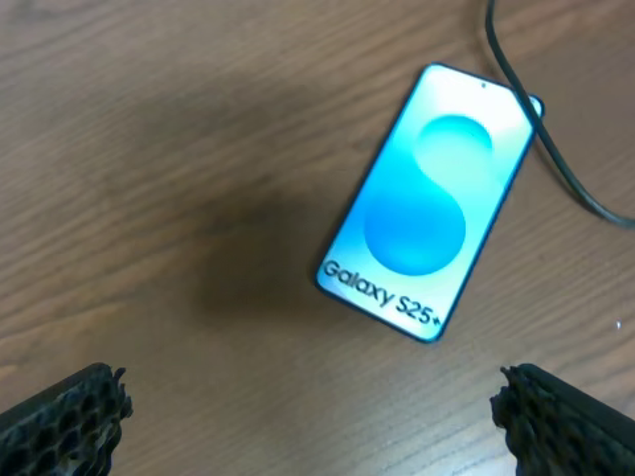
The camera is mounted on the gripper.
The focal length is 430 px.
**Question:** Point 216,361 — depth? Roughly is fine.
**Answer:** I'd estimate 0.24m.

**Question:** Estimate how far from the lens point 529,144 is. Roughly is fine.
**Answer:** Depth: 0.24m.

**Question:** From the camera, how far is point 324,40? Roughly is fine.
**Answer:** It's roughly 0.29m from the lens.

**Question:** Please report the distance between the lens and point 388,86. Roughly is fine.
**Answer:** That's 0.27m.

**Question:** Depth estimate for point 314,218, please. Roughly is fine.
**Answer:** 0.26m, roughly.

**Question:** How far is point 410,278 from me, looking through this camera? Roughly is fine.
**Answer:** Approximately 0.23m.

